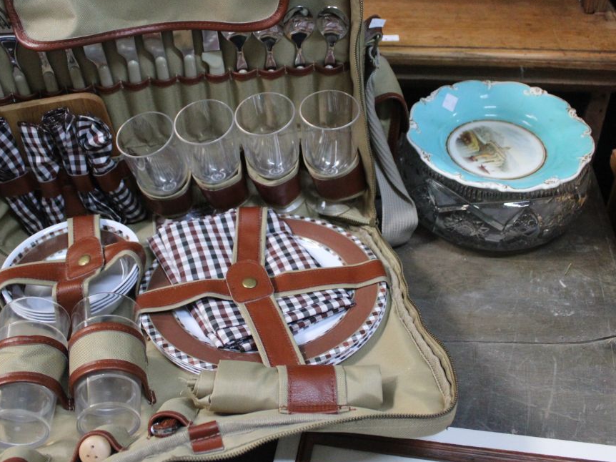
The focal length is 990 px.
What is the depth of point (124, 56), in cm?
104.3
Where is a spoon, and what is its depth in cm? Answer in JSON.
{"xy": [298, 30], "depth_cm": 103.0}
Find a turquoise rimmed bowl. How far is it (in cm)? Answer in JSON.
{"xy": [496, 164], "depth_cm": 109.6}
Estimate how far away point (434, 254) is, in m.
1.093
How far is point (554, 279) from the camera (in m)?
1.053
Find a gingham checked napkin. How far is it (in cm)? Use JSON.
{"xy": [215, 261], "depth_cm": 101.0}
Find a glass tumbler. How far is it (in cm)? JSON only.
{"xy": [21, 397], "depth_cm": 90.5}
